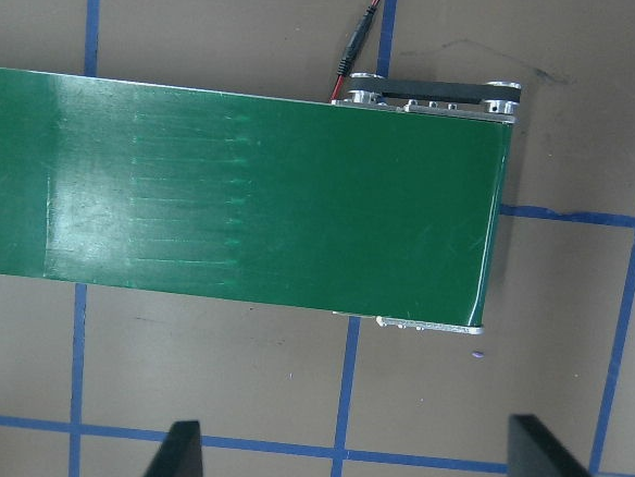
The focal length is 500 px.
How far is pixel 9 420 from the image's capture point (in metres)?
0.464

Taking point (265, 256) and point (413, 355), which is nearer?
point (265, 256)

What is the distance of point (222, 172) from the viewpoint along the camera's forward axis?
0.363 m

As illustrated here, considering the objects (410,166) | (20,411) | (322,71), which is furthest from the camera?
(20,411)

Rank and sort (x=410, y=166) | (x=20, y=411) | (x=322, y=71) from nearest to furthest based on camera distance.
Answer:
(x=410, y=166) → (x=322, y=71) → (x=20, y=411)

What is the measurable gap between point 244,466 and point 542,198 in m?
0.363

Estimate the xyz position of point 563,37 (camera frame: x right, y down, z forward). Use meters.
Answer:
(0.203, -0.165, 0.415)

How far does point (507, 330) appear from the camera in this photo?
1.479ft

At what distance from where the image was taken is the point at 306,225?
0.368 metres

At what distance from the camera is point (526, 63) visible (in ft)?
1.370

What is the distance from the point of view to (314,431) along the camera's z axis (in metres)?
0.465

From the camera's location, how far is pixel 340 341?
1.484 ft

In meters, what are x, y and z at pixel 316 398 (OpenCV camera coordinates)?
(-0.001, 0.146, 0.460)

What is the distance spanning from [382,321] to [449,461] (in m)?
0.181

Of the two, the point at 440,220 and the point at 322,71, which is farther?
the point at 322,71

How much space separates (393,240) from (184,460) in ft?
0.869

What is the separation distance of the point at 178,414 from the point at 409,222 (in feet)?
0.912

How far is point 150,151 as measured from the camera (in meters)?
0.362

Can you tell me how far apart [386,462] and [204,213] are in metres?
0.289

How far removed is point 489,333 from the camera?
17.76 inches

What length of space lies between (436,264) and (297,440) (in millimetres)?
221

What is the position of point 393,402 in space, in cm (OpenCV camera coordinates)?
(6.9, 15.0, 46.1)

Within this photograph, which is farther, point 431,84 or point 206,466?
point 206,466
